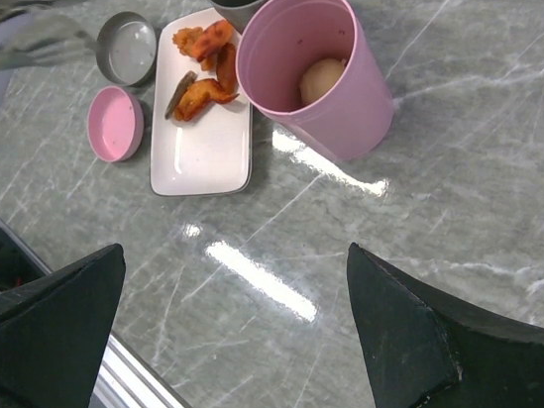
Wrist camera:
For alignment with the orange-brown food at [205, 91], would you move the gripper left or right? My answer: left.
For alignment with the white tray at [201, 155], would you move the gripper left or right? My answer: left.
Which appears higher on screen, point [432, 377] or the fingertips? The fingertips are higher in the picture.
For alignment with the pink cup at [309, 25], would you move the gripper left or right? My answer: right.
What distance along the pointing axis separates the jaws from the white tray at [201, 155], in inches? About 11.8 in along the axis.
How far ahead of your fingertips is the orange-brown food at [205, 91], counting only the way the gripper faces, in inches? The orange-brown food at [205, 91] is 13.9 in ahead.
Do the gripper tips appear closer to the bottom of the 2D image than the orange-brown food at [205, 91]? Yes.
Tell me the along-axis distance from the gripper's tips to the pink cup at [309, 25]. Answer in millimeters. Roughly 277 mm ahead of the tips.
